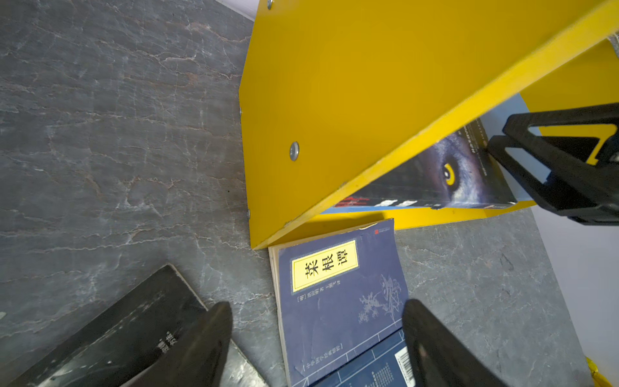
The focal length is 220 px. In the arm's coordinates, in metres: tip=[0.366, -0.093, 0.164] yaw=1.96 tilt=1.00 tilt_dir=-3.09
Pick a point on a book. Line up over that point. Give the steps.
Book: at (338, 276)
Going straight down, the gripper lands at: (240, 310)
Error right in the picture ≈ 0.101 m
Error up in the picture ≈ 0.032 m
Picture right, in the arm's axes = (cos(yaw), sin(yaw)) = (cos(1.96), sin(1.96)) = (-0.379, 0.925)
Picture up, in the arm's axes = (-sin(yaw), cos(yaw)) = (-0.925, -0.379)
Move = error right × picture right + error up × picture up = 0.101 × (-0.379, 0.925) + 0.032 × (-0.925, -0.379) = (-0.068, 0.081) m
New position = tip + move = (0.366, -0.093) + (-0.068, 0.081) = (0.298, -0.012) m
Distance to move = √((-0.068)² + 0.081²) = 0.106 m
Lined up before the move (within 0.02 m)? 0.106 ≥ 0.02, so no
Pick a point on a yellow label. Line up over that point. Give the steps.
Yellow label: at (314, 268)
Going straight down, the gripper lands at: (240, 310)
Error right in the picture ≈ 0.066 m
Error up in the picture ≈ 0.038 m
Picture right, in the arm's axes = (cos(yaw), sin(yaw)) = (cos(1.96), sin(1.96)) = (-0.379, 0.925)
Picture up, in the arm's axes = (-sin(yaw), cos(yaw)) = (-0.925, -0.379)
Move = error right × picture right + error up × picture up = 0.066 × (-0.379, 0.925) + 0.038 × (-0.925, -0.379) = (-0.060, 0.047) m
New position = tip + move = (0.366, -0.093) + (-0.060, 0.047) = (0.306, -0.046) m
Distance to move = √((-0.060)² + 0.047²) = 0.076 m
Lined up before the move (within 0.02 m)? 0.076 ≥ 0.02, so no
